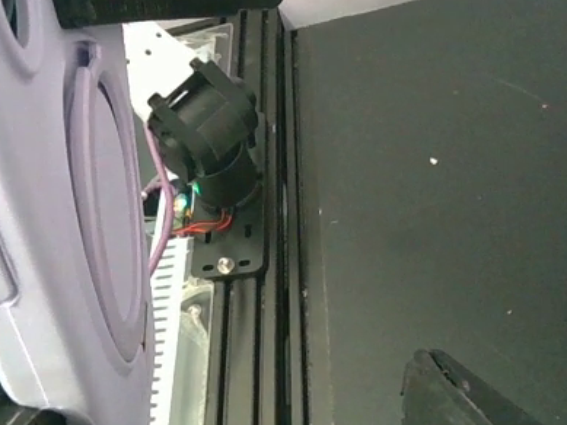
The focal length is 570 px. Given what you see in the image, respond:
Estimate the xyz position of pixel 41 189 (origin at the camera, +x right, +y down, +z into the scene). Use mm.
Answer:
(-29, -3, 65)

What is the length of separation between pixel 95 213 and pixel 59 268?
16 millimetres

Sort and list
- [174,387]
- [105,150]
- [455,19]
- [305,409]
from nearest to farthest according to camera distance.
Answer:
[105,150] → [305,409] → [174,387] → [455,19]

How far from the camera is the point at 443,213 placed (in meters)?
0.507

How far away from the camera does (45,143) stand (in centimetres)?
6.8

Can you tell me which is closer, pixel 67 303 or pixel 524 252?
pixel 67 303

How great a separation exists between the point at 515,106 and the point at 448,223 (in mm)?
144

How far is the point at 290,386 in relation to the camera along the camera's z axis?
18.17 inches

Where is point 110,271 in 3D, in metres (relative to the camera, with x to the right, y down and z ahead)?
(-0.028, 0.009, 0.089)

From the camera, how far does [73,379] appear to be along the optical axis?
0.074 metres

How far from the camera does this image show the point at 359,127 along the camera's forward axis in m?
0.591

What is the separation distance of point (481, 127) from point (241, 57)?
0.308 meters

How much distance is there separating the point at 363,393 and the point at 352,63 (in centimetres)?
37.0

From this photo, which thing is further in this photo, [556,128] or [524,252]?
[556,128]

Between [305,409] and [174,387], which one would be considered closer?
[305,409]

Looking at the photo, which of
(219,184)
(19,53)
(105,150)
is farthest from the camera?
(219,184)

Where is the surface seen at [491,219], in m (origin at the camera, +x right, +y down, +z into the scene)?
(0.172, 0.005, 0.493)

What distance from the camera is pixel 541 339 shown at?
0.428 meters

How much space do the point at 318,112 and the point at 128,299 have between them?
0.537 meters

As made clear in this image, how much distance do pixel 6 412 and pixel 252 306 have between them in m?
0.436

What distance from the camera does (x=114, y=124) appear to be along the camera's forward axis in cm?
10.0

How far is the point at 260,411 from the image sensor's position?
0.454 metres

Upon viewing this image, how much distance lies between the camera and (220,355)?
1.586 ft
